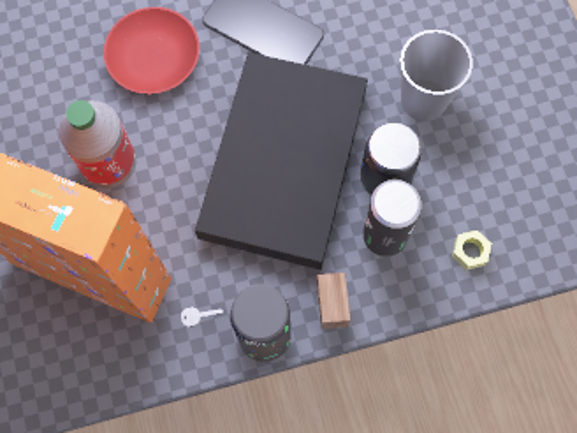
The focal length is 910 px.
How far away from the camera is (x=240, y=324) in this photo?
0.915m

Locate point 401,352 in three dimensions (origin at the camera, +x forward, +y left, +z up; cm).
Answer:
(197.9, -24.1, -28.9)

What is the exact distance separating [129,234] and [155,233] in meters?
0.262

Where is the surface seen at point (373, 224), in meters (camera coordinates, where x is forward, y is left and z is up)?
(0.991, -0.092, -0.008)

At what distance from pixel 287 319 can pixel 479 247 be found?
0.921 ft

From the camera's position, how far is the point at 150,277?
977mm

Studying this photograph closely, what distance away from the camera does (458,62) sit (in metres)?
1.072

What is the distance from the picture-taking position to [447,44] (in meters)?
1.064

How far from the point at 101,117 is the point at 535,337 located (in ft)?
4.207

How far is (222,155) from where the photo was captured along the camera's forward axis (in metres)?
1.083

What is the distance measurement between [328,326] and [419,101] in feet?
0.920

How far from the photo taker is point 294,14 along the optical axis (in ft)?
3.837

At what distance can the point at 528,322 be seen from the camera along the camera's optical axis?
1.994 m

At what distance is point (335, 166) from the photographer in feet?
3.538

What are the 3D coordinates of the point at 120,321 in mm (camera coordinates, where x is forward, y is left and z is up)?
(1070, 196, -122)

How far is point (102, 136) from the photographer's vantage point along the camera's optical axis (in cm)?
100.1
